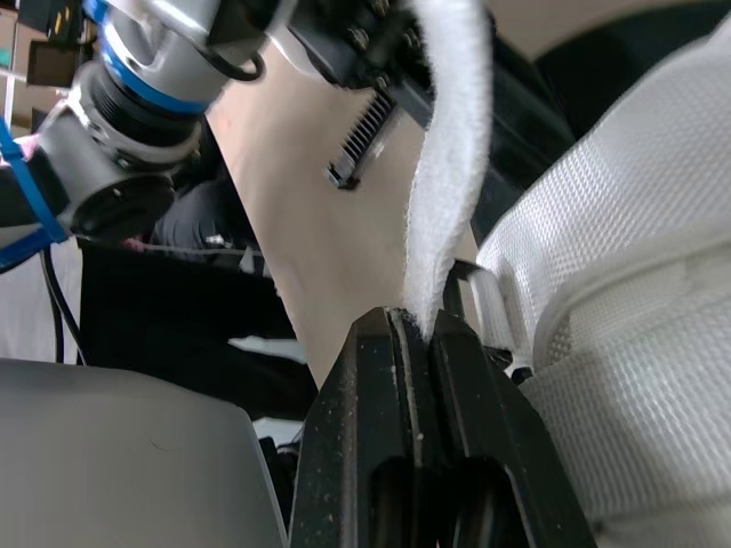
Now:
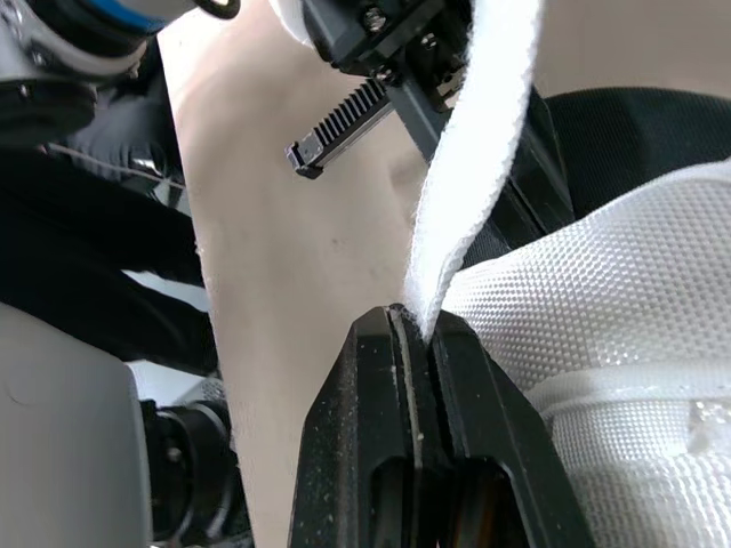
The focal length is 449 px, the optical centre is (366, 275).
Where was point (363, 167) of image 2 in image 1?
[398, 170]
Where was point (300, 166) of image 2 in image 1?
[340, 182]
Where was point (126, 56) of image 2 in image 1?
[187, 140]
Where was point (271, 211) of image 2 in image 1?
[329, 236]
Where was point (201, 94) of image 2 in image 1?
[253, 156]
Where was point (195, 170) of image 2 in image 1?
[261, 222]
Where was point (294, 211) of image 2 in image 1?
[348, 229]
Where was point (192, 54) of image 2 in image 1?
[240, 126]
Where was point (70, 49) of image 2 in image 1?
[141, 144]
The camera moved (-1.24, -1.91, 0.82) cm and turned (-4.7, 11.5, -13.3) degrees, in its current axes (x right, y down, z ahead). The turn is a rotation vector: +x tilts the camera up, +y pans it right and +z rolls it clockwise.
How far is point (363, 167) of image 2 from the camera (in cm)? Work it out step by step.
Same point in image 1: (398, 170)
Lens distortion: small
With the camera's turn undone = (398, 170) rotated by (4.7, -11.5, 13.3) degrees = (336, 130)
Shift in y = 130 - 167 = -37 px
Pixels from centre = 130 - 275 = -145 px
Depth = (focal length · move down - pixels from centre · move ahead) / shift = (449 · (-1.91) - (-145) · 0.82) / (-37) = (-857.59 - (-118.9)) / (-37) = -738.69 / (-37) = 20.0 cm
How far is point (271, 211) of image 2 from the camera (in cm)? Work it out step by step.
Same point in image 1: (329, 236)
Lens distortion: small
With the camera's turn undone = (329, 236) rotated by (4.7, -11.5, 13.3) degrees = (250, 178)
Shift in y = 178 - 211 = -33 px
Pixels from centre = 178 - 275 = -97 px
Depth = (focal length · move down - pixels from centre · move ahead) / shift = (449 · (-1.91) - (-97) · 0.82) / (-33) = (-857.59 - (-79.54)) / (-33) = -778.05 / (-33) = 23.6 cm
